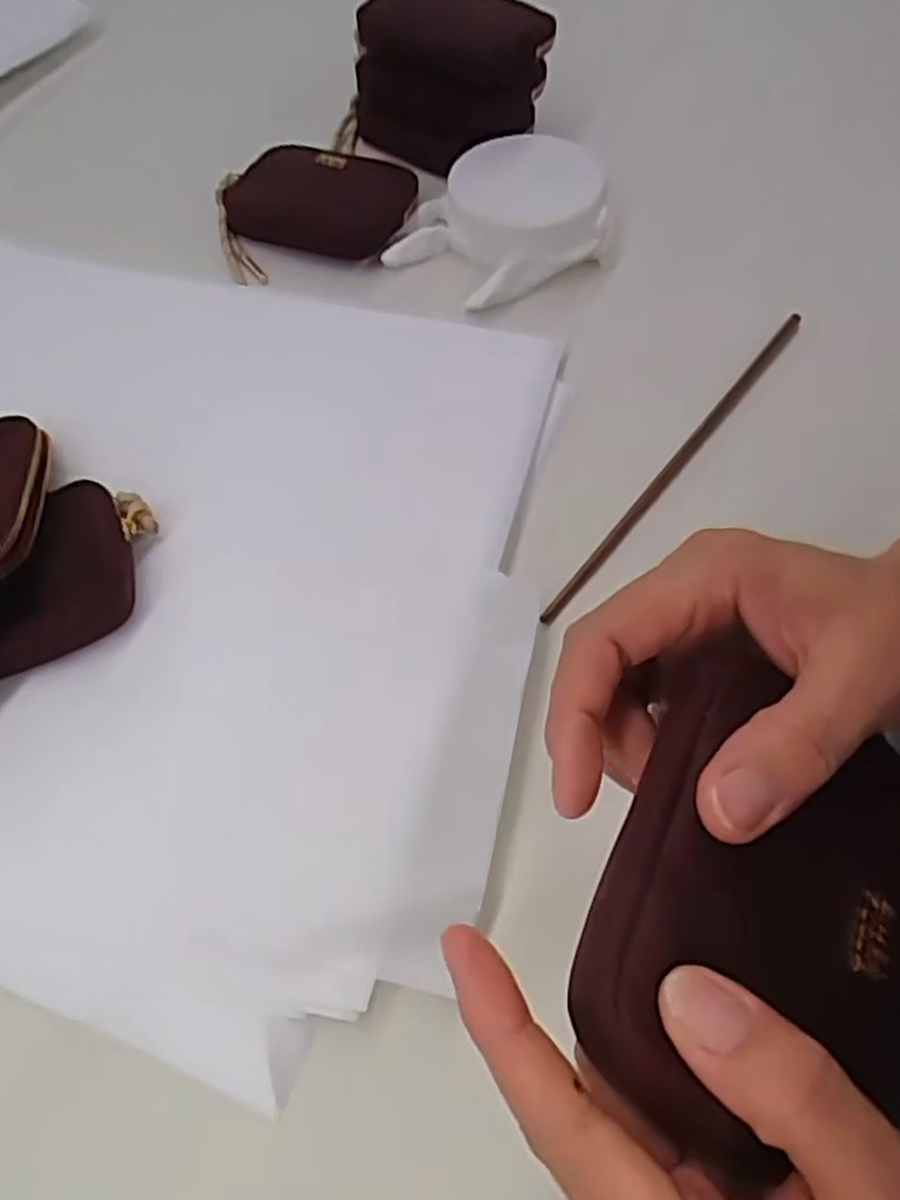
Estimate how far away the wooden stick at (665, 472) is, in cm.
40.8
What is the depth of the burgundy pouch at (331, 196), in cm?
53.2
